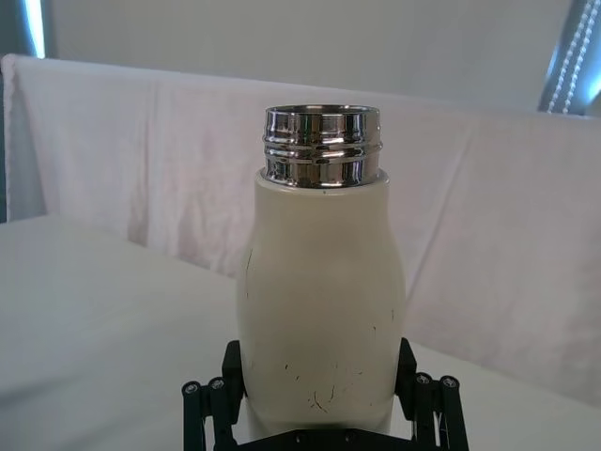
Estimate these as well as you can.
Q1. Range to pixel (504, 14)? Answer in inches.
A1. About 23.6 inches

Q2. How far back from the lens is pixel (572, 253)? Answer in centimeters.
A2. About 44.2 centimeters

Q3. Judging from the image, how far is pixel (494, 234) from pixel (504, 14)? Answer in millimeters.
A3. About 391 millimeters

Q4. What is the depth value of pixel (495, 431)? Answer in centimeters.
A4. About 35.8 centimeters

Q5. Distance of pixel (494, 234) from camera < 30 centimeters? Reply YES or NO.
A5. NO

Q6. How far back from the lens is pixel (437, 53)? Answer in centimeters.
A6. About 66.4 centimeters

